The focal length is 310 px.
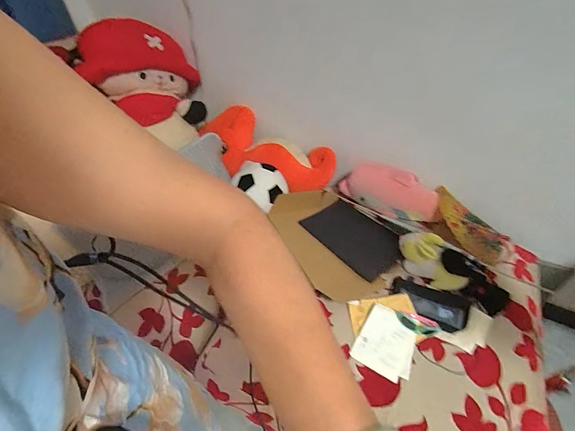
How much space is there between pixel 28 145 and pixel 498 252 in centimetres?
128.1

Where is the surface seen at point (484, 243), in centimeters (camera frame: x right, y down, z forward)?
(69.2, 10.0, 109.0)

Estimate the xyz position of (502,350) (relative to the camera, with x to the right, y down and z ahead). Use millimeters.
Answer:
(611, 382, 882)

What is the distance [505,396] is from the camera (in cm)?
80.8

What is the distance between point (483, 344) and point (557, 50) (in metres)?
0.77

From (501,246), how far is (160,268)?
1208 mm

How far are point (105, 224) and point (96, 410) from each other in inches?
8.93

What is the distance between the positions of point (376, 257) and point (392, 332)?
1.203 ft

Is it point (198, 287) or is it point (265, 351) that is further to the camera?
point (198, 287)

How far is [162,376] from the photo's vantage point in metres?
0.47

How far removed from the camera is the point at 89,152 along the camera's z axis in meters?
0.18

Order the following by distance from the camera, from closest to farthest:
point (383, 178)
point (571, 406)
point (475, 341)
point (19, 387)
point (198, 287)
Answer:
point (19, 387), point (475, 341), point (198, 287), point (383, 178), point (571, 406)

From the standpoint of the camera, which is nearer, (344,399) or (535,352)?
(344,399)

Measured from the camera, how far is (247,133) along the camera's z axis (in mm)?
1329

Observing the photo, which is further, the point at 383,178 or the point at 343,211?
the point at 343,211

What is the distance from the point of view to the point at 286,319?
214 millimetres

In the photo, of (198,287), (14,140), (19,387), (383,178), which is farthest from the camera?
(383,178)

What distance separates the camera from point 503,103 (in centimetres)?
92.0

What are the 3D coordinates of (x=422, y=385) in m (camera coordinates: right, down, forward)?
(0.365, 0.458, 0.837)

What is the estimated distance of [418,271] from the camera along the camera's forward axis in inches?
40.67

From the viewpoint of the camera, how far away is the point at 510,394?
812mm

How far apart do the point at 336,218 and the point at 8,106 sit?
1234 mm

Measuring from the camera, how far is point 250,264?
9.19 inches
